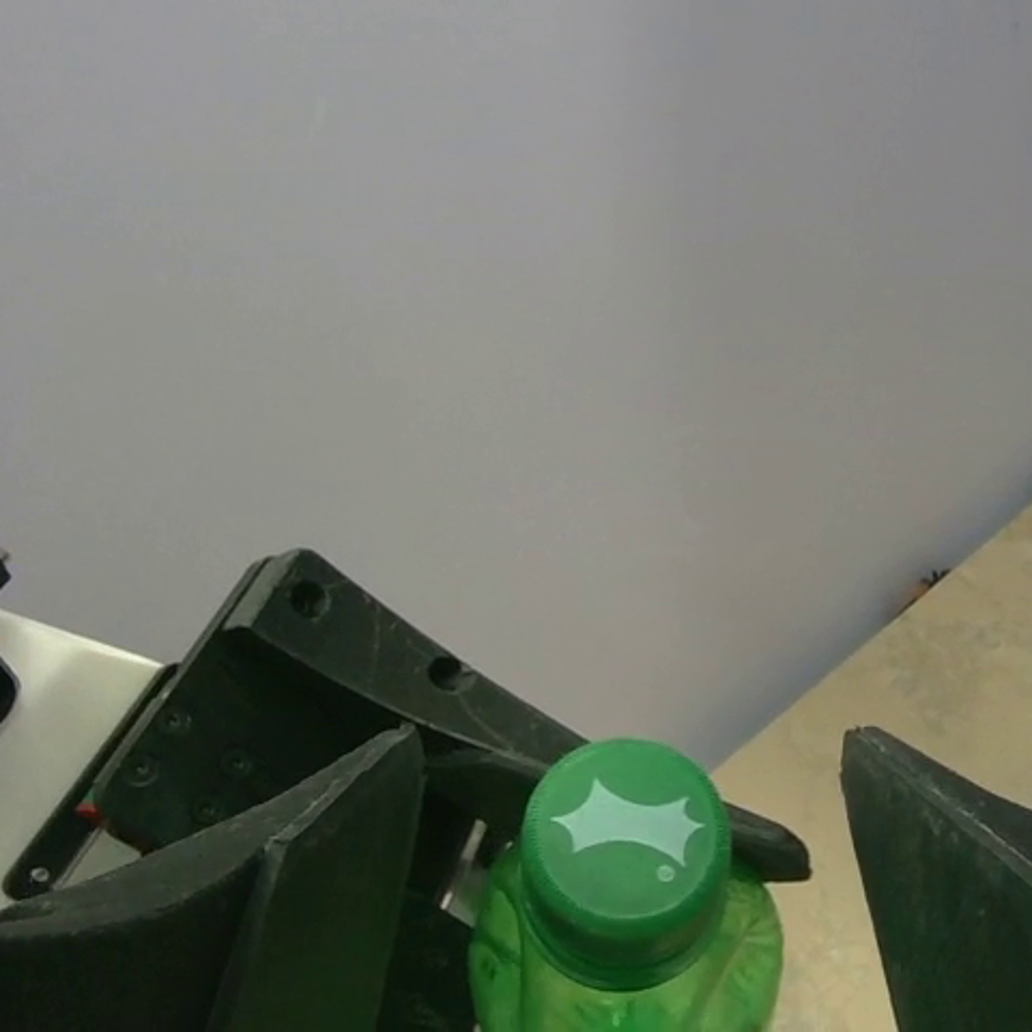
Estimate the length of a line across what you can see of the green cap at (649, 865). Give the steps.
Physical size ≈ 2.8 cm
Endpoints: (523, 865), (727, 865)
Size in pixels = 727 - 523 = 204 px
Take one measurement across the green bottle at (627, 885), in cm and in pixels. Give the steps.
Physical size ≈ 5.0 cm
Endpoints: (489, 885), (764, 885)
Size in pixels = 764 - 489 = 275 px
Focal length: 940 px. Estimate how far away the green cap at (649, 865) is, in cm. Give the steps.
Distance = focal length * physical size / size in pixels = 940 * 2.8 / 204 = 12.9 cm
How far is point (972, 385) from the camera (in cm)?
80.3
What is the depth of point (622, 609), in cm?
72.2
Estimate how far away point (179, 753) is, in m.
0.180
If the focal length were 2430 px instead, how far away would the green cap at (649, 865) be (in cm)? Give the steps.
Distance = focal length * physical size / size in pixels = 2430 * 2.8 / 204 = 33.4 cm
